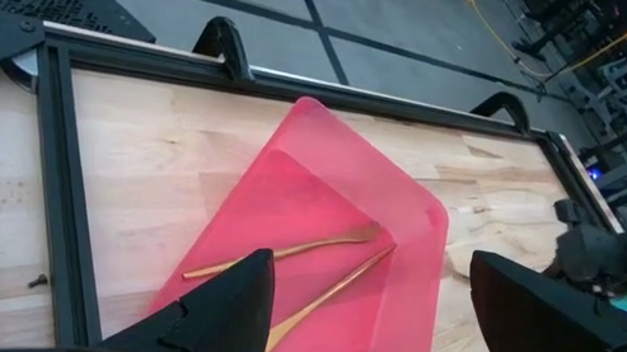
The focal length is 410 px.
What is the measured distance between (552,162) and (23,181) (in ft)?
2.800

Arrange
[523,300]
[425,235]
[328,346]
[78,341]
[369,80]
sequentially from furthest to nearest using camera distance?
[369,80] → [425,235] → [328,346] → [78,341] → [523,300]

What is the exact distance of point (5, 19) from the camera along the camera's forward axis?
11.53 inches

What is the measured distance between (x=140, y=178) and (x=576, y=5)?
4232 mm

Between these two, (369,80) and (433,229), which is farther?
(369,80)

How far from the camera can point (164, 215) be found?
30.5 cm

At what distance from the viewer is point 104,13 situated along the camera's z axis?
0.702m

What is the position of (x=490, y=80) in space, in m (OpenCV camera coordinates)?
(1.295, -0.697, 2.977)

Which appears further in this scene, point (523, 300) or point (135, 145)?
point (135, 145)

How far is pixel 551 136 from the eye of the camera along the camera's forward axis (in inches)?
32.69

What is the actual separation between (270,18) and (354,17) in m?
0.636

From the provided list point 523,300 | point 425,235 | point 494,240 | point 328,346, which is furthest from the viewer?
point 494,240

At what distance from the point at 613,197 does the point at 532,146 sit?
2.022 metres

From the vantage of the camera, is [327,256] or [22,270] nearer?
[22,270]

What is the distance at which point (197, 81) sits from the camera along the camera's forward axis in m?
0.378

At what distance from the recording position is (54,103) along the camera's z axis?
28.9cm

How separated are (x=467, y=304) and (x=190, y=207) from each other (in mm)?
318

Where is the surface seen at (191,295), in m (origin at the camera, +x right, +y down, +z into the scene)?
(-0.023, 0.023, 0.078)

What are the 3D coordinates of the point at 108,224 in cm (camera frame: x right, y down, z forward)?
(-13.7, 3.3, 28.0)

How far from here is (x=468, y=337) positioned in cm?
41.8

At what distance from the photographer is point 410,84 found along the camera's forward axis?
2249 mm

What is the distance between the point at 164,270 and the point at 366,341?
0.575 ft

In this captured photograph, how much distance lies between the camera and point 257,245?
332 millimetres
